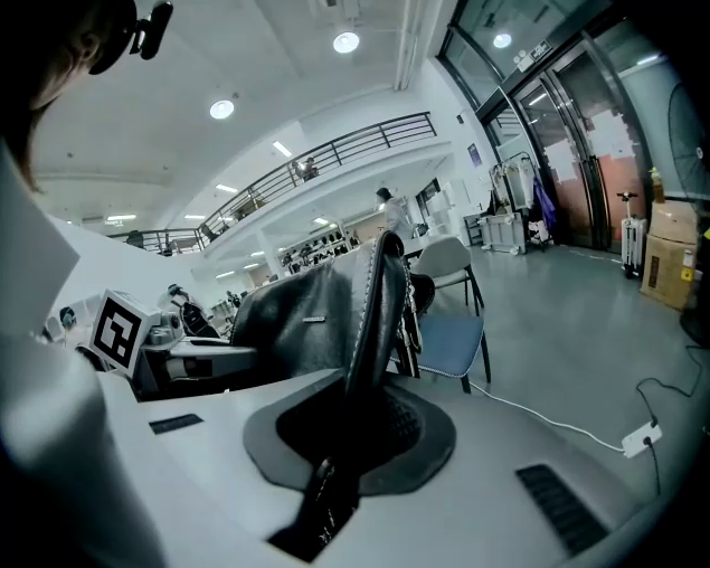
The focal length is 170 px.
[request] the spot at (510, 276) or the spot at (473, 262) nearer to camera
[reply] The spot at (510, 276).
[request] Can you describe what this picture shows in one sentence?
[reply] A fisheye view shows a black leather-like item close to the camera on a pale surface, with chairs, cardboard boxes, a suitcase and glass doors in a large white room behind it.
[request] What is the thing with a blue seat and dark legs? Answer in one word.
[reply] Chair
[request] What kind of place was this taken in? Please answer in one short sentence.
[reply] It is a large indoor space with white walls, a grey floor and a railed upper level.
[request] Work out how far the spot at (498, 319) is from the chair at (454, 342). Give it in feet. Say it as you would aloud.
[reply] Three feet.
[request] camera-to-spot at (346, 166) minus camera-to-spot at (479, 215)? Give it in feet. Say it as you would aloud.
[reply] Two feet.
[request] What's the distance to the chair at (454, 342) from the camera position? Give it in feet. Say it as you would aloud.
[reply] Two feet.
